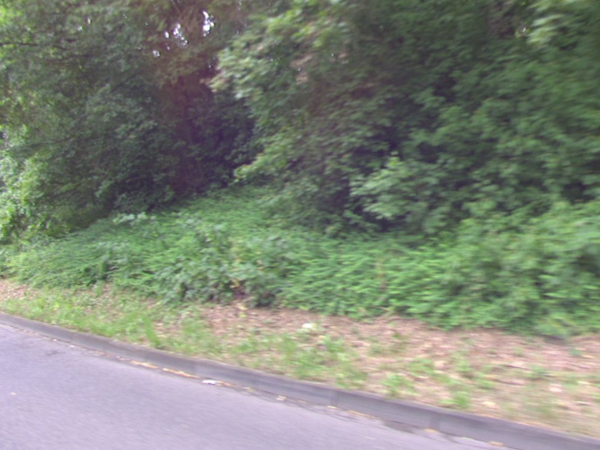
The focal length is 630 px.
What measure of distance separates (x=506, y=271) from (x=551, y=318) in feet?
2.28

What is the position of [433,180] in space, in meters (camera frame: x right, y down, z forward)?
(1.60, -0.52, 7.46)

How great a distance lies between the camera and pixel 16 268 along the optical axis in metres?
14.9

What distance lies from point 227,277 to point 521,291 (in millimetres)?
4455

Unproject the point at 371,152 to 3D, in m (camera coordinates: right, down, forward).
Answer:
(0.93, -0.92, 8.15)

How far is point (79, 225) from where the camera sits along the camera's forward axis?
1628cm

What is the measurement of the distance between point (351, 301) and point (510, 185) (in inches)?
90.8

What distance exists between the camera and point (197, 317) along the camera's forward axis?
8.50 meters

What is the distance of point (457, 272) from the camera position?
621cm

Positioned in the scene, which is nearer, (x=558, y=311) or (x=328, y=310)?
(x=558, y=311)

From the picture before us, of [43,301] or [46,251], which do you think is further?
[46,251]

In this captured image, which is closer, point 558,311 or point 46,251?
point 558,311

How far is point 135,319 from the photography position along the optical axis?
29.5ft

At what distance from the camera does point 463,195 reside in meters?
7.54

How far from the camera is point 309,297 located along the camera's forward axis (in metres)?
7.66

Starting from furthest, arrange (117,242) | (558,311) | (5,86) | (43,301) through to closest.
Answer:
(5,86) > (117,242) > (43,301) > (558,311)

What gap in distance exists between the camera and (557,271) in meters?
5.98

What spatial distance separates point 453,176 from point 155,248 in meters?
5.18

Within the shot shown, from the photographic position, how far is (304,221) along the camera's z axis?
32.3 feet

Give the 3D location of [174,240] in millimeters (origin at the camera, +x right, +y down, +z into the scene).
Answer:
(-2170, 257, 11338)

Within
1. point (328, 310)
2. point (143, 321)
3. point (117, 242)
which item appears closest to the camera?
point (328, 310)

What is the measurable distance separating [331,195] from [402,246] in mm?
1712

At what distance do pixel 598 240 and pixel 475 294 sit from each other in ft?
4.23
